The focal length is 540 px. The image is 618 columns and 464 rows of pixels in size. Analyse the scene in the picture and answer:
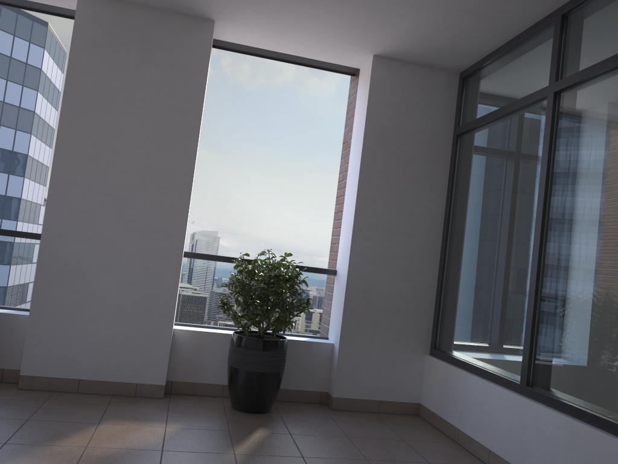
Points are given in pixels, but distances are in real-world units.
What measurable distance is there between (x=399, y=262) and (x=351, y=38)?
1817 mm

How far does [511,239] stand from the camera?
3.56m

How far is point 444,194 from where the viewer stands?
14.8ft

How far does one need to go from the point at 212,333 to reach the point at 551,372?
2.45m

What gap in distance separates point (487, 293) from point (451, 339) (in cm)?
60

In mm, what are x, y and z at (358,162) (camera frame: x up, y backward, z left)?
(578, -4436, -408)

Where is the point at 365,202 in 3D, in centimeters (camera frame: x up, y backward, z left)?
(24, -437, -46)

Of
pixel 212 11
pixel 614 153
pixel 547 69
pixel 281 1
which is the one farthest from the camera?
pixel 212 11

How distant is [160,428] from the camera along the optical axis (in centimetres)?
332

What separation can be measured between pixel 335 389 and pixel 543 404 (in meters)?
1.70

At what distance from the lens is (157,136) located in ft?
13.2

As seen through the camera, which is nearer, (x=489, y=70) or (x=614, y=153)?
(x=614, y=153)

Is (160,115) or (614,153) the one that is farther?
(160,115)

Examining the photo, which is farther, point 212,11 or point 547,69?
point 212,11

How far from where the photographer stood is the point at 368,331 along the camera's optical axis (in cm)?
434

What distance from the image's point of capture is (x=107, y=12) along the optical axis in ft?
13.1

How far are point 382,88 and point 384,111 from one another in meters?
0.19

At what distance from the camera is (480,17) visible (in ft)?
11.8

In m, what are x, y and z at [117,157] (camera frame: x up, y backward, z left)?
(0.55, -3.96, 1.42)

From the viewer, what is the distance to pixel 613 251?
8.83 ft

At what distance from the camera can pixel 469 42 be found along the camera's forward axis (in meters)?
3.99

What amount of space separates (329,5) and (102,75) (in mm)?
1739

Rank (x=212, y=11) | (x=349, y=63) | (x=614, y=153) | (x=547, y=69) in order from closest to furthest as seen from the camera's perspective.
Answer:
1. (x=614, y=153)
2. (x=547, y=69)
3. (x=212, y=11)
4. (x=349, y=63)
